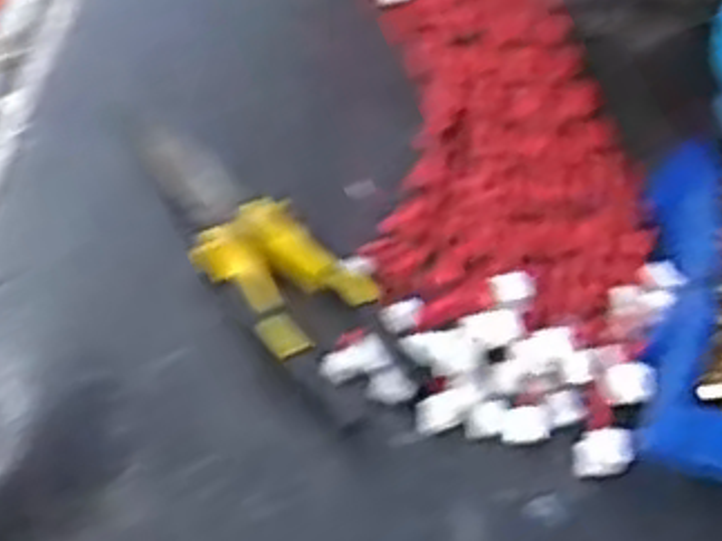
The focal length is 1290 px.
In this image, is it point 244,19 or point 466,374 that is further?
point 244,19

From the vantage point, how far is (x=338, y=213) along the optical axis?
23.97 inches

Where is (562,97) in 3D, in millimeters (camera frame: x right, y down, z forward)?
(101, -87, 646)

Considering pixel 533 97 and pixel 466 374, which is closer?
pixel 466 374

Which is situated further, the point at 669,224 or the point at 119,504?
the point at 669,224

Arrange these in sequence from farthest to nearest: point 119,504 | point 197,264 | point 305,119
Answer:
point 305,119, point 197,264, point 119,504

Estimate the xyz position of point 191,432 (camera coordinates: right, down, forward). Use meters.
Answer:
(-0.069, 0.066, 0.525)

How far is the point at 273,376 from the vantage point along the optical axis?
0.543 m

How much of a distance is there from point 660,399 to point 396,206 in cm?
15.5

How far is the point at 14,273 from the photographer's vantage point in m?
0.601

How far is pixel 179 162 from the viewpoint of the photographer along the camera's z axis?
0.602 meters

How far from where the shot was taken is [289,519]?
1.692 ft

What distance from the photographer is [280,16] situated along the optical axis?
666 millimetres

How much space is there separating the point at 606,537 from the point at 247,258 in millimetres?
193

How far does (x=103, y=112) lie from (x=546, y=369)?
0.798 ft

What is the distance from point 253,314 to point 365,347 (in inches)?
2.03

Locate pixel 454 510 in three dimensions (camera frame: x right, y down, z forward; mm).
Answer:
(39, 99, 533)

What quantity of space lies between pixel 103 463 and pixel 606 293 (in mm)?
235

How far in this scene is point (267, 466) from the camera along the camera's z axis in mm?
522

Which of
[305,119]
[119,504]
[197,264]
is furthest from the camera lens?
[305,119]

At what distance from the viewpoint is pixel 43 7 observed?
2.132 ft

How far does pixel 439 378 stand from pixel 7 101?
0.827ft

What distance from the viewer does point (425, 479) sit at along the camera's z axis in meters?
0.539
